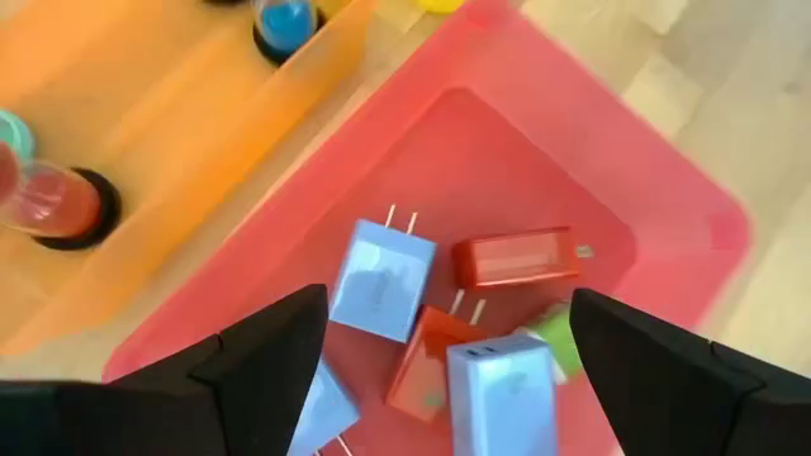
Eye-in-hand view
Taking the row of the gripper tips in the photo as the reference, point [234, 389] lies below it.
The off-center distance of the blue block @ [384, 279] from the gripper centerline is 1 inch to the left.
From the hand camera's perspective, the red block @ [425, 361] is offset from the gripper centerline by 3 inches down.
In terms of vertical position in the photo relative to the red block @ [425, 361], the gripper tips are further up.
